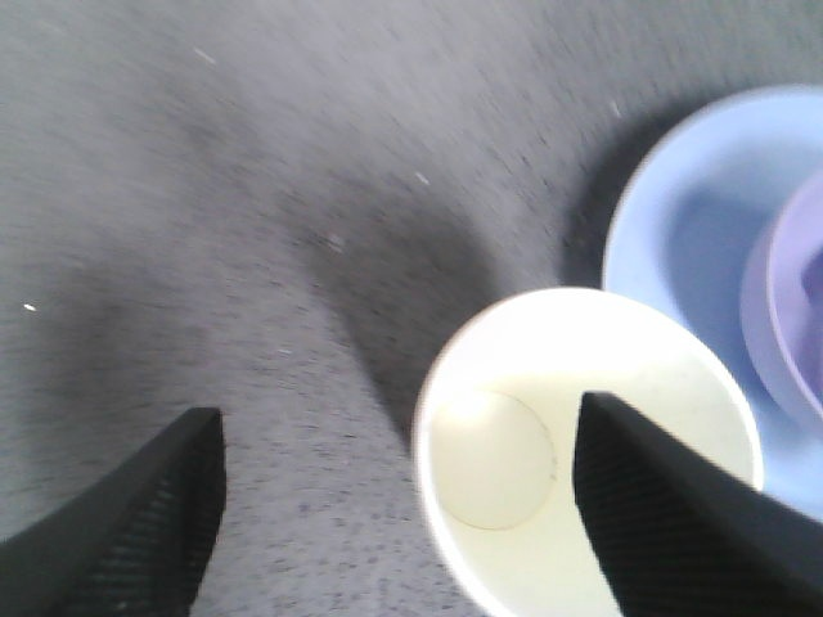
Operator: Starting at the middle of the photo, does the path to the plate at (696, 206) head towards or away from the right border? Format: JSON
Robot: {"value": "towards"}
Operator: Is it false that the bowl at (778, 337) sits left of the photo's centre? Format: JSON
Robot: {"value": "yes"}
